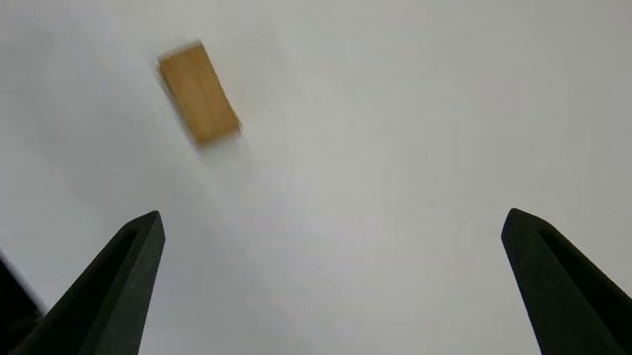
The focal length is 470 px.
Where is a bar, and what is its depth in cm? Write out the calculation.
Location: (198, 93)
Edges: (175, 49), (219, 141)
Span in the image = √((219 − 175)² + (141 − 49)²) = 102 px
Real span ≈ 6.6 cm
Depth = focal length × real span ÷ span in the image = 470 × 6.6 ÷ 102 = 30.4 cm
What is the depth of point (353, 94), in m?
0.382
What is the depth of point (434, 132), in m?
0.395
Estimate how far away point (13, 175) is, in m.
0.356
